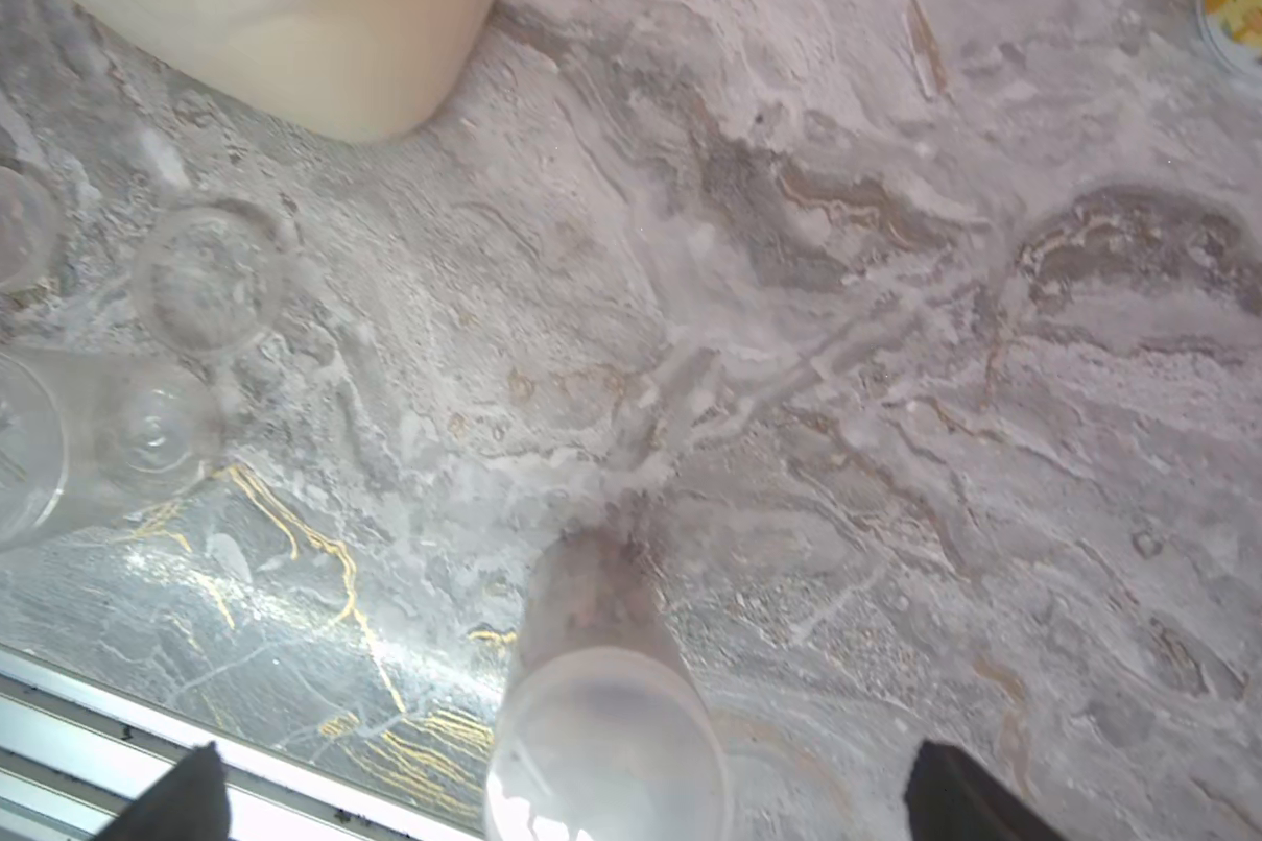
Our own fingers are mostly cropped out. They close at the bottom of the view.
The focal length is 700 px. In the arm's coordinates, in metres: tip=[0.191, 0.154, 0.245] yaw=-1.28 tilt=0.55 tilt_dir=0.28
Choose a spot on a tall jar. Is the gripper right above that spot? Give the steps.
Tall jar: at (600, 754)
Spot straight below the gripper: (564, 656)
Offset right in the picture ≈ 0.008 m
Offset up in the picture ≈ -0.018 m
Picture right, in the arm's axes = (cos(yaw), sin(yaw)) = (cos(-1.28), sin(-1.28)) = (0.287, -0.958)
Picture up, in the arm's axes = (-sin(yaw), cos(yaw)) = (0.958, 0.287)
Move = offset right * picture right + offset up * picture up = 0.008 * (0.287, -0.958) + (-0.018) * (0.958, 0.287) = (-0.015, -0.013) m
Goal = tip + move = (0.191, 0.154) + (-0.015, -0.013) = (0.176, 0.141) m
Distance to move = sqrt((-0.015)^2 + (-0.013)^2) = 0.01985 m
Lined up (within 0.02 m)? 0.01985 < 0.02, so yes
